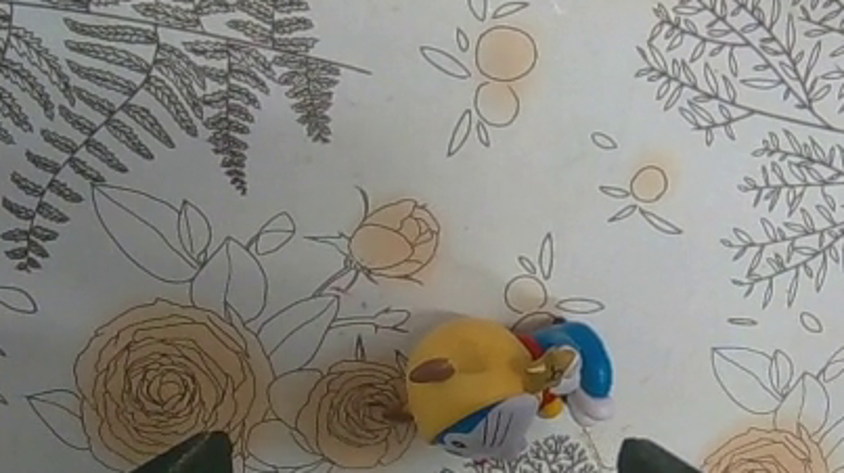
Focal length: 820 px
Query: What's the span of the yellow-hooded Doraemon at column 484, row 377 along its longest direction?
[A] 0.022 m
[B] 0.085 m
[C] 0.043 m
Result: C
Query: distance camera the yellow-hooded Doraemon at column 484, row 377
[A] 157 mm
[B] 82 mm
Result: A
